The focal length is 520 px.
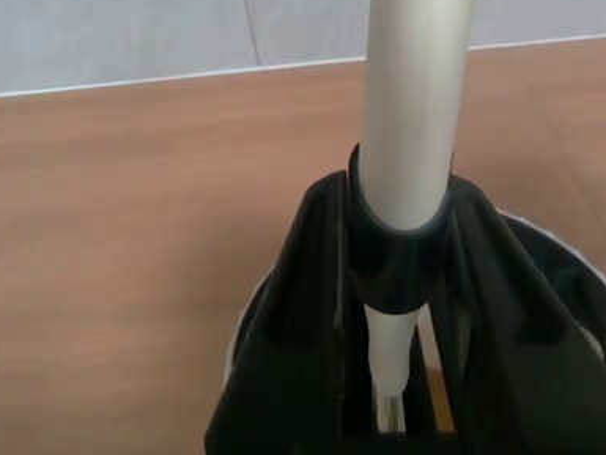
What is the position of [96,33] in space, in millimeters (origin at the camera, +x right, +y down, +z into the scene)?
(-251, -238, 647)

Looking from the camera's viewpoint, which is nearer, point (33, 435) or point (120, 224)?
point (33, 435)

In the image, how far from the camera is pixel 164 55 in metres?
0.671

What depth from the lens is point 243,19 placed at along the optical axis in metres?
0.637

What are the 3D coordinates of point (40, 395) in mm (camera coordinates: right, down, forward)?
(-191, 123, 396)

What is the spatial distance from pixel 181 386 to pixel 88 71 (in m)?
0.469

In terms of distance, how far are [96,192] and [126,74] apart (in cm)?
23.0

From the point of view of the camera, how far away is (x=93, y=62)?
0.676m

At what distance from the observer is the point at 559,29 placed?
0.662m

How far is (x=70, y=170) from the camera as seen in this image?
1.826 feet

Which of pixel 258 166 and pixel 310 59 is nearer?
pixel 258 166

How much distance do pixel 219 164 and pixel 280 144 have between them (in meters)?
0.069

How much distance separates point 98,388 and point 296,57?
18.18 inches

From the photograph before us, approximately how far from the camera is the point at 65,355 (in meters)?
0.416

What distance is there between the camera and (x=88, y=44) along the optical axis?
2.158 ft

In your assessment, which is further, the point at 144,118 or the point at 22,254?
the point at 144,118

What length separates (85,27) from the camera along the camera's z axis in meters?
0.639

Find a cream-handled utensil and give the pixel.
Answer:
(416, 68)
